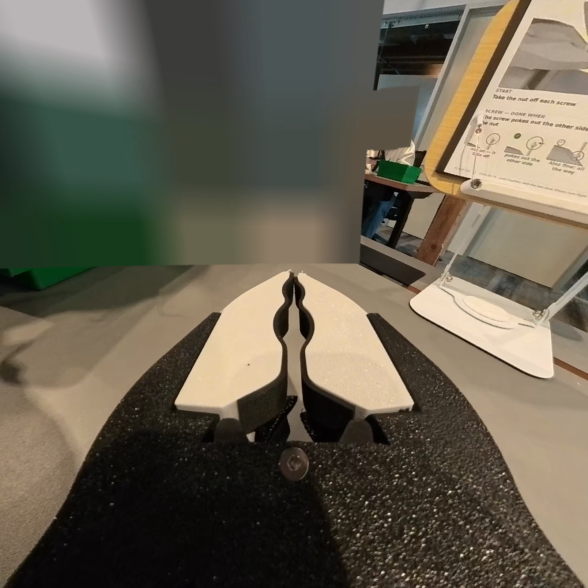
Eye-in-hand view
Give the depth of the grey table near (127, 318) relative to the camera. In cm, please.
22.8 cm
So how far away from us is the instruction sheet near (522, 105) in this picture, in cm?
29.6 cm
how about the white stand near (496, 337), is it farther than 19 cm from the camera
yes
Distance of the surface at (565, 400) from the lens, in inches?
9.9 in
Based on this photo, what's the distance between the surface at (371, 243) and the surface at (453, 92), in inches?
146.8 in
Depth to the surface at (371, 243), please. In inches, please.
22.9 in
